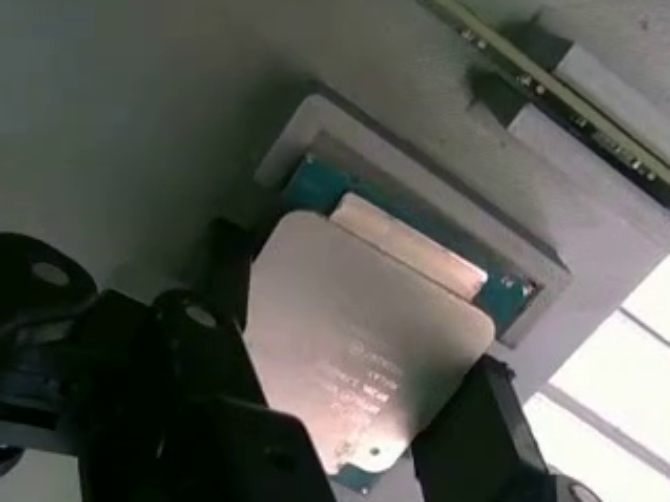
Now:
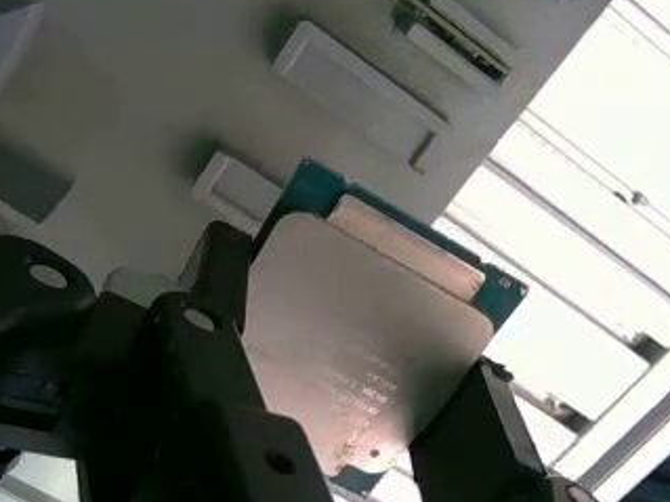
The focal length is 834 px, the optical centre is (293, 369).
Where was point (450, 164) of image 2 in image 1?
[557, 320]
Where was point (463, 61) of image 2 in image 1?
[610, 174]
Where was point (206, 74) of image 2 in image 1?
[145, 177]
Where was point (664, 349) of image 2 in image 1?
out of view
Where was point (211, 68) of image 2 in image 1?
[152, 166]
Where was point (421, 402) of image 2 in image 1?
moved
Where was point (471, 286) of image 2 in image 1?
moved
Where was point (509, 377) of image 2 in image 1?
moved
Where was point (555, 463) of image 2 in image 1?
out of view
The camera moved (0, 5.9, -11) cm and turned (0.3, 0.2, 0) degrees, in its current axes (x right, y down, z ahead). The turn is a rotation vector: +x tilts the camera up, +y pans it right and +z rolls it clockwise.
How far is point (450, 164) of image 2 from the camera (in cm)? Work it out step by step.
Same point in image 1: (557, 320)
Lens distortion: small
With the camera's turn undone = (557, 320) rotated by (-0.3, -0.2, 0) degrees = (554, 324)
Parallax in y = 324 − 164 = 160 px
Pixels from centre = 324 − 369 = -45 px
Depth = (focal length × move down − pixels from centre × move ahead) / parallax = (834 × 5.9 − (-45) × (-11)) / 160 = (4920.6 − 495) / 160 = 4425.6 / 160 = 27.7 cm
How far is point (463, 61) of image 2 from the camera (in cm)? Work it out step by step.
Same point in image 1: (610, 174)
Lens distortion: small
With the camera's turn undone = (610, 174) rotated by (-0.3, -0.2, 0) degrees = (606, 179)
Parallax in x = 606 − 463 = 143 px
Pixels from centre = 606 − 293 = 313 px
Depth = (focal length × move right − pixels from centre × move ahead) / parallax = (834 × 0 − 313 × (-11)) / 143 = (0 − (-3443)) / 143 = 3443 / 143 = 24.1 cm
